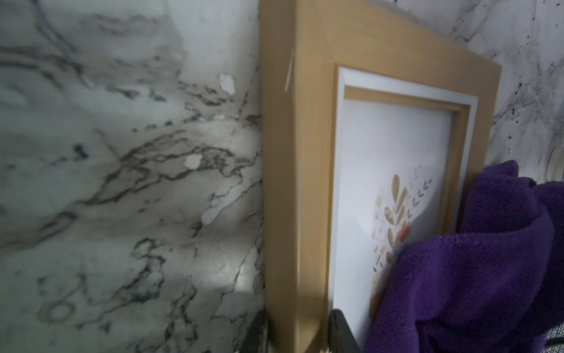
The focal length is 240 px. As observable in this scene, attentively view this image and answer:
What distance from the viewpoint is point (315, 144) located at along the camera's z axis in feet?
0.213

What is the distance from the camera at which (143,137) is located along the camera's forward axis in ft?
0.201

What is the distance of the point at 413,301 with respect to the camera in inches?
3.92

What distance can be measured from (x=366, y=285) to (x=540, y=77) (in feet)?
0.880

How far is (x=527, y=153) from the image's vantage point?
0.238 m

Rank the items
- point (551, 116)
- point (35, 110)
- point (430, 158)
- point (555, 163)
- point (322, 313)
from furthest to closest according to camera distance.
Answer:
point (555, 163)
point (551, 116)
point (430, 158)
point (322, 313)
point (35, 110)

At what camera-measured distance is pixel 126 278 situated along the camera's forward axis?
0.064m

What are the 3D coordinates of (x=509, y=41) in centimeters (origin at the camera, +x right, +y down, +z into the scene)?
(16.2, -9.0, 16.7)

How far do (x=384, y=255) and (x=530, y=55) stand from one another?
0.725 ft

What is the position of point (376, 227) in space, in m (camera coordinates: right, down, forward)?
(0.040, 0.021, 0.099)

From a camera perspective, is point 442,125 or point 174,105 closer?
point 174,105

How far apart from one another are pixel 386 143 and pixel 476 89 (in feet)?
0.209

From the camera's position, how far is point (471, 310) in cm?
10.8

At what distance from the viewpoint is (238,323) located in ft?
0.281

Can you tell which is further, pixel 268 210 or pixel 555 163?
pixel 555 163

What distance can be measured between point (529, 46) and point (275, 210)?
0.257m

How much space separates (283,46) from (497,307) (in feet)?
0.468

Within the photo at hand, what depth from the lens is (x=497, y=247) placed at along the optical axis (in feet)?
0.347

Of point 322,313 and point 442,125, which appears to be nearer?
point 322,313

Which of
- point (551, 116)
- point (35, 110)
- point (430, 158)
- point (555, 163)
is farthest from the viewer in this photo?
point (555, 163)

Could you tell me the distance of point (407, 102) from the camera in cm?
9.5

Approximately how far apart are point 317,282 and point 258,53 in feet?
0.221

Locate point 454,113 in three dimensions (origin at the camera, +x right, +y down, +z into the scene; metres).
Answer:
(0.089, -0.030, 0.121)
